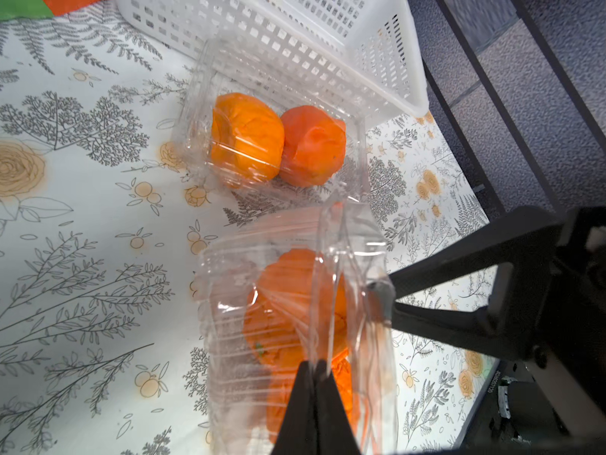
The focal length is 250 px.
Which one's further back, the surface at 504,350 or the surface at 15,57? the surface at 15,57
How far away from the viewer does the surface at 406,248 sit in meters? 0.349 meters
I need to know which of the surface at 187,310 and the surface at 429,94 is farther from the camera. the surface at 429,94
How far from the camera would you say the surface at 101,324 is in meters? 0.169 meters
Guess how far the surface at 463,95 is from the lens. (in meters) 0.548 meters
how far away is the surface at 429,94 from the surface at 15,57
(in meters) 0.679 meters
